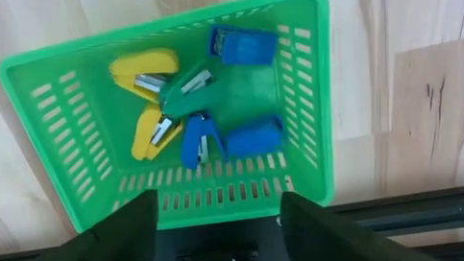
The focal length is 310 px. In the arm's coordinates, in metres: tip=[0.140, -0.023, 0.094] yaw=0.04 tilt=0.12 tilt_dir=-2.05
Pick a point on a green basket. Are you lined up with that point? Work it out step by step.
Green basket: at (305, 101)
Spot straight below the gripper: (216, 107)
Gap right in the picture ≈ 0.046 m
Gap up in the picture ≈ 0.016 m
Picture right, in the arm's axes = (cos(yaw), sin(yaw)) = (cos(0.04), sin(0.04)) = (0.999, 0.040)
Picture up, in the arm's axes = (-sin(yaw), cos(yaw)) = (-0.040, 0.999)
Move = gap right × picture right + gap up × picture up = 0.046 × (0.999, 0.040) + 0.016 × (-0.040, 0.999) = (0.045, 0.018) m
New position = tip + move = (0.140, -0.023) + (0.045, 0.018) = (0.185, -0.005) m
Length of the move = √(0.045² + 0.018²) = 0.048 m
Lined up (within 0.02 m)? 0.048 ≥ 0.02, so no
